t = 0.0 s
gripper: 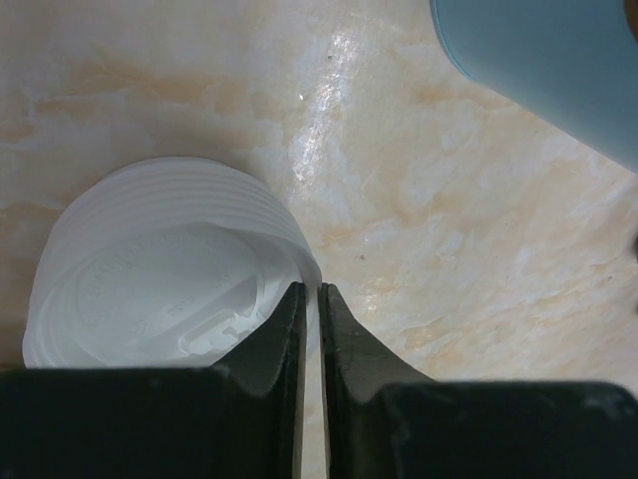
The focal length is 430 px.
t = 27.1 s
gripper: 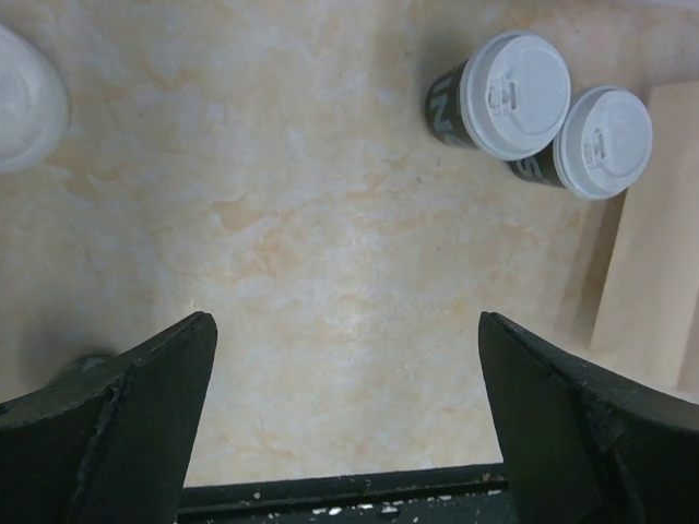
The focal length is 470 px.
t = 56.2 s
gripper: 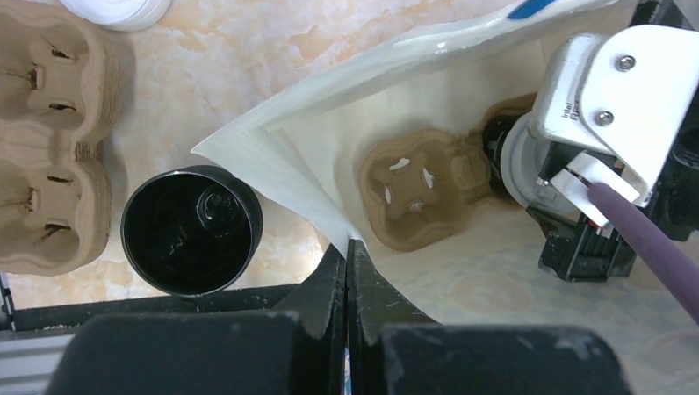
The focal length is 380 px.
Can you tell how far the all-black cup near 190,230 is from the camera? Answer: about 32.7 cm
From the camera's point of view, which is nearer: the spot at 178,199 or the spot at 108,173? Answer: the spot at 178,199
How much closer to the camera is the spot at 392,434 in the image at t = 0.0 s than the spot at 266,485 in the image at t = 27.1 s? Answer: 40.7 cm
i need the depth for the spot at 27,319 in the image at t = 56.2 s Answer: about 40.0 cm
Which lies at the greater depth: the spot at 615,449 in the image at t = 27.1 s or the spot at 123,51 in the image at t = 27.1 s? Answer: the spot at 123,51 in the image at t = 27.1 s
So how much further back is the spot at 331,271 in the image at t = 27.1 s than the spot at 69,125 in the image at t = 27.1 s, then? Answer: about 8.7 cm
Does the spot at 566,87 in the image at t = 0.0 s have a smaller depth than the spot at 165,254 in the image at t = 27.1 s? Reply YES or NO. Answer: YES
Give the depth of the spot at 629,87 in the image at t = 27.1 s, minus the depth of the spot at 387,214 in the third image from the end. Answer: 29.4 cm
